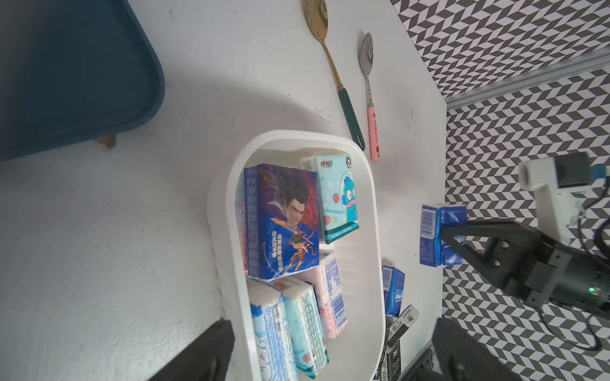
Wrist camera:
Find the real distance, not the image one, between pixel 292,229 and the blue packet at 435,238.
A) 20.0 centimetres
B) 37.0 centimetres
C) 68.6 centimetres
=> A
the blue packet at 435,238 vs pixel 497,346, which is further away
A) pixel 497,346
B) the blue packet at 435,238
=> A
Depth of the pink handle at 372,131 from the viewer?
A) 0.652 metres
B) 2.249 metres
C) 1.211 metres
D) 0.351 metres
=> D
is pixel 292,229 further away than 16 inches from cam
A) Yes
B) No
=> B
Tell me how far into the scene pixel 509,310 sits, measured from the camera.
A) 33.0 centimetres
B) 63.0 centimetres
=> B
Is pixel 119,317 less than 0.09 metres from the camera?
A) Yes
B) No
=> B
